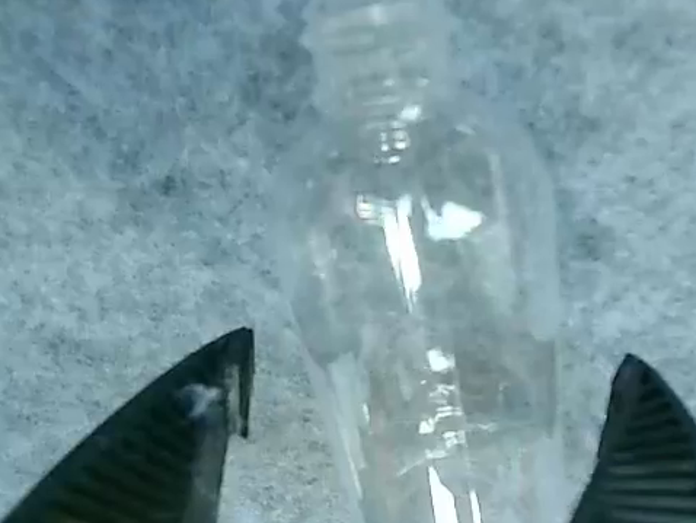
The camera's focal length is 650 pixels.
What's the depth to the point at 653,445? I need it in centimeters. 9.5 centimeters
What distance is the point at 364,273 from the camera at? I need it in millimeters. 122 millimeters
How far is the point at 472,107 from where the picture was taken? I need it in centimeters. 10.8 centimeters
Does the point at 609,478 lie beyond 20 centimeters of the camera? no
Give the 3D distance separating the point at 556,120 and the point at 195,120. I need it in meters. 0.061 meters
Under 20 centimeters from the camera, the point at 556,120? yes
